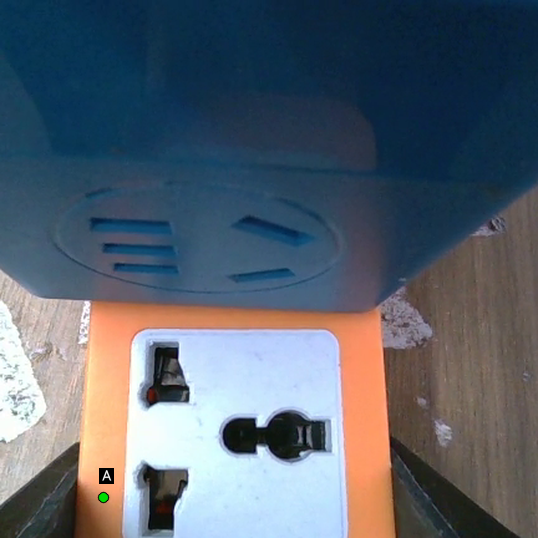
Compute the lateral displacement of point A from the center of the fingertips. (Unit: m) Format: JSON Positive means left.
{"left_m": 0.020}

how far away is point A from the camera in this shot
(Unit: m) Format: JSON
{"estimate_m": 0.074}

